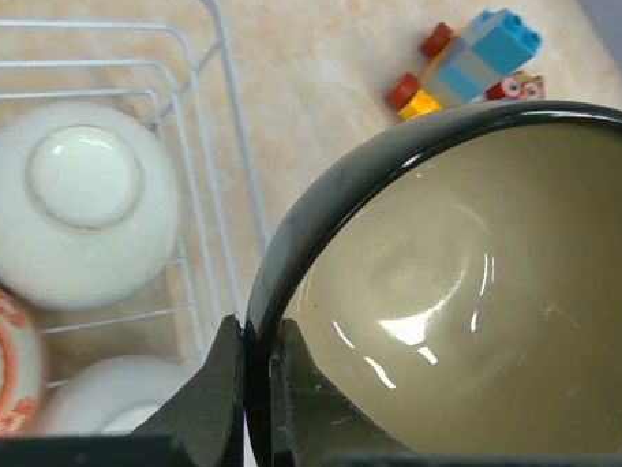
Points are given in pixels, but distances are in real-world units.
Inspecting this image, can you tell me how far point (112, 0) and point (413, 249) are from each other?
33.1 centimetres

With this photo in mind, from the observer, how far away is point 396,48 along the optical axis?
0.498 m

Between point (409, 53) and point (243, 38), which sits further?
point (409, 53)

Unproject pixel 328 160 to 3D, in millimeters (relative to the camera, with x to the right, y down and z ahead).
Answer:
(12, -54, 444)

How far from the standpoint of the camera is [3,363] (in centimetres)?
26.2

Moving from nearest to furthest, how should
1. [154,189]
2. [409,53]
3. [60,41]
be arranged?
[154,189] < [60,41] < [409,53]

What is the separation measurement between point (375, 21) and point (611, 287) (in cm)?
38.0

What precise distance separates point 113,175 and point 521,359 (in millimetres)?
202

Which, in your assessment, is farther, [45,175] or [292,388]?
[45,175]

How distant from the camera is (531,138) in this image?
14.7 centimetres

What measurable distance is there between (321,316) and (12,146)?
0.198 meters

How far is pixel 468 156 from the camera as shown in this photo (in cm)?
15.9

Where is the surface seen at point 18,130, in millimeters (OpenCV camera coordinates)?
(-146, -52, 285)

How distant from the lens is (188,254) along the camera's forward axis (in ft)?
1.259

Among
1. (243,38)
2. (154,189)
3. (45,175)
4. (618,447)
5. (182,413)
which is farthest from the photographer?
(243,38)

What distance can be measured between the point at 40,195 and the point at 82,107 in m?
0.060

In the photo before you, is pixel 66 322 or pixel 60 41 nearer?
pixel 66 322

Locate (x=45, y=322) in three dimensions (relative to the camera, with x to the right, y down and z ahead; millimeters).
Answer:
(-157, 53, 335)

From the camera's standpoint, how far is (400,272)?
0.583ft

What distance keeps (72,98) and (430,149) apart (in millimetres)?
324

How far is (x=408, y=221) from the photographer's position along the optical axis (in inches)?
6.75

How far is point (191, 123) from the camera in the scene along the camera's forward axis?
40.8cm

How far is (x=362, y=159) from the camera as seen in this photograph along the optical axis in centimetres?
12.9
